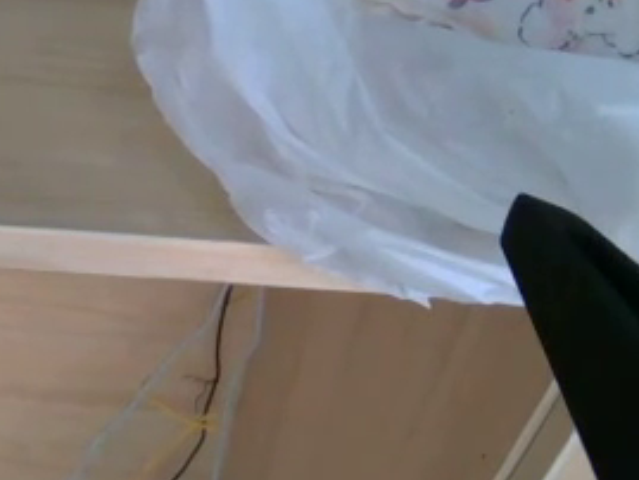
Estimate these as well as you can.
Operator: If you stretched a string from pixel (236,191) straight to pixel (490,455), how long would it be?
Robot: Roughly 21.9 cm.
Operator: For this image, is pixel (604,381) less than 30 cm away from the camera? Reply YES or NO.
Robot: YES.
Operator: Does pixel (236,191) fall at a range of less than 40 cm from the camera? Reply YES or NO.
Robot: YES.
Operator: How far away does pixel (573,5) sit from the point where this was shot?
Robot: Roughly 40.9 cm.
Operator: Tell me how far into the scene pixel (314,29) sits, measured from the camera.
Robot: Roughly 24.2 cm.
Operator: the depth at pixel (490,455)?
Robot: Roughly 39.8 cm.
